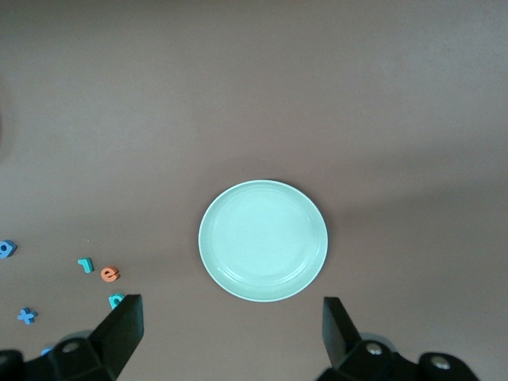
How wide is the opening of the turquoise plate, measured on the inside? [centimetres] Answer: 19 centimetres
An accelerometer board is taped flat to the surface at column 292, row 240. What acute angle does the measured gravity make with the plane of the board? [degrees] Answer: 87 deg
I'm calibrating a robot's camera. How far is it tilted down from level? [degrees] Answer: 78 deg
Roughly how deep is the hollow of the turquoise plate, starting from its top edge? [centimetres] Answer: 2 centimetres
